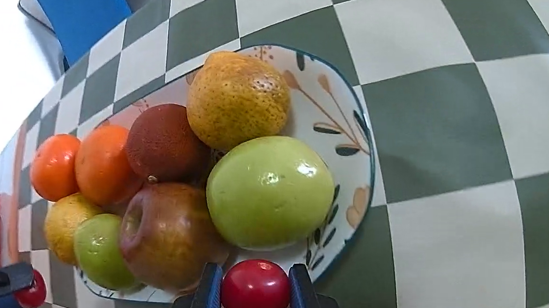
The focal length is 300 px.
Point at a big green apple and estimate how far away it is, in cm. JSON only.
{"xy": [270, 191], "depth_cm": 12.4}
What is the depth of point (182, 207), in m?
0.145
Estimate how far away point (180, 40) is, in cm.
24.6
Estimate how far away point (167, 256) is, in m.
0.139
